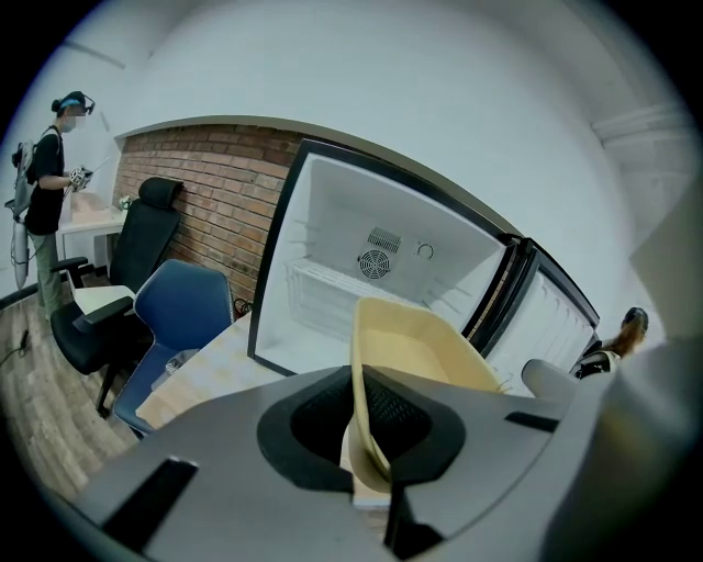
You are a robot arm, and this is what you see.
Please report the distance between the lens and the small white-lined fridge seen at (361, 220). Report lengths in mm. Leave out the unit.
Answer: 449
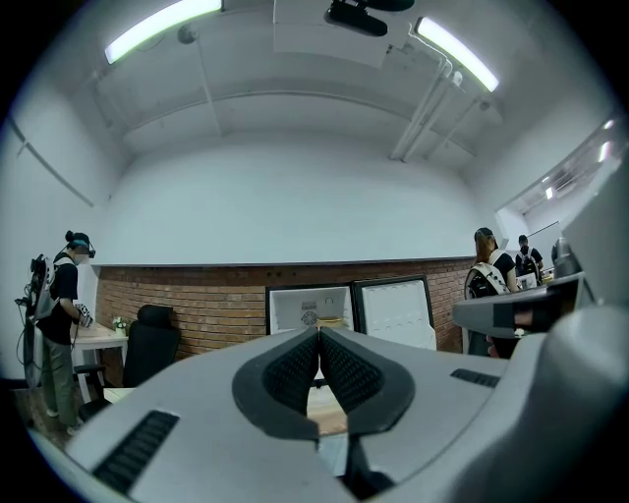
Please report the distance between the lens and the point at (222, 153). Report lengths in mm. Leave out the unit.
Answer: 1315
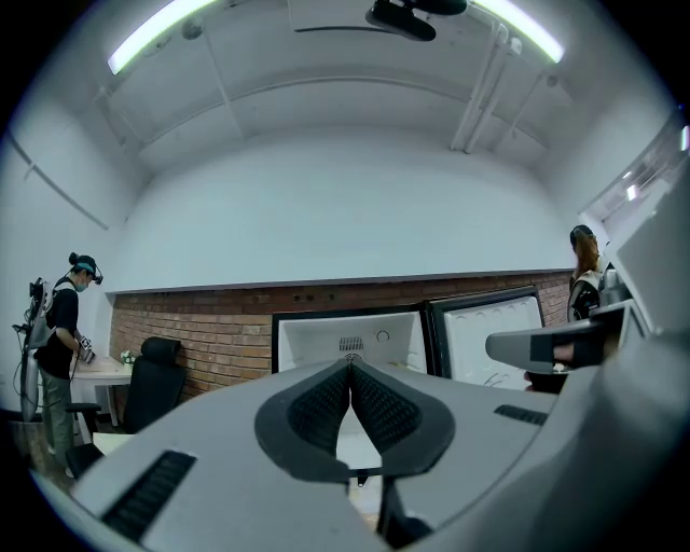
Please report the distance between the lens and the wall seen at (216, 335). Report lengths in mm. Leave out the unit.
Answer: 793
